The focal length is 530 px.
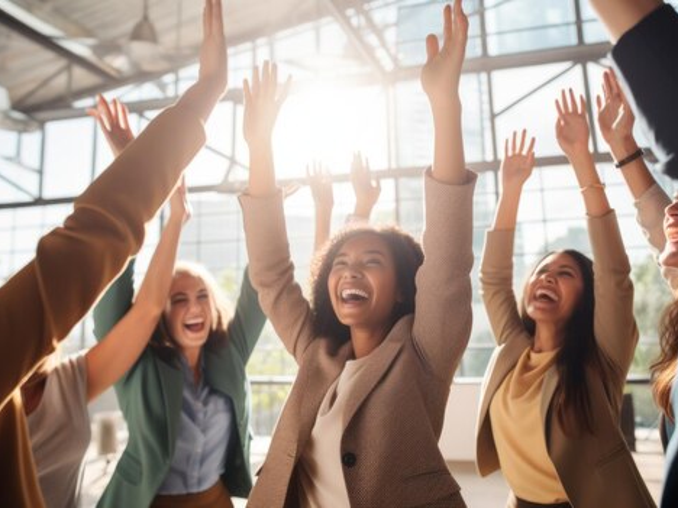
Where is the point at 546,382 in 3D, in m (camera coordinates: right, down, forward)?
(0.64, 0.40, 1.61)

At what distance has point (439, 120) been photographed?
117 centimetres

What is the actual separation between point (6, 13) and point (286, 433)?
6.57 metres

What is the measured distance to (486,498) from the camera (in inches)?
175

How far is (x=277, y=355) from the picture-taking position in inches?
399

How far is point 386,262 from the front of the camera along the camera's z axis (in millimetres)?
1453

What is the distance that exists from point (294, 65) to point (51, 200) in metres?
4.94

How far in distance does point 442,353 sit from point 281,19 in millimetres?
7225

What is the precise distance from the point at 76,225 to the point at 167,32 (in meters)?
7.75

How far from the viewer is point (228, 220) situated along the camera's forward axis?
9.12 metres

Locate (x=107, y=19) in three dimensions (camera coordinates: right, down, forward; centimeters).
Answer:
(-294, -300, 702)

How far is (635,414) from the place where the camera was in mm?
6465

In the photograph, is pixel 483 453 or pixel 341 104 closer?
pixel 483 453

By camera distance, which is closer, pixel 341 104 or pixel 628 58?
pixel 628 58

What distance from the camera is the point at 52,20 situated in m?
6.69

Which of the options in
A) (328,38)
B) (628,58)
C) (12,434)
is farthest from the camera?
(328,38)

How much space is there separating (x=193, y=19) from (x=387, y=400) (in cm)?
710

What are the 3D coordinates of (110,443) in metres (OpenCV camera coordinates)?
(-2.57, 2.15, 6.21)

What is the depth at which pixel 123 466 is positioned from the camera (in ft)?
5.61

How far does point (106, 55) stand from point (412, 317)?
13.2ft

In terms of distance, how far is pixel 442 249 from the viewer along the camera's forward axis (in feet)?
3.89

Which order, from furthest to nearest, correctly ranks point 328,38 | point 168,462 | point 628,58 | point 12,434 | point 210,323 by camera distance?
point 328,38 → point 210,323 → point 168,462 → point 12,434 → point 628,58

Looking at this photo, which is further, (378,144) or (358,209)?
(378,144)
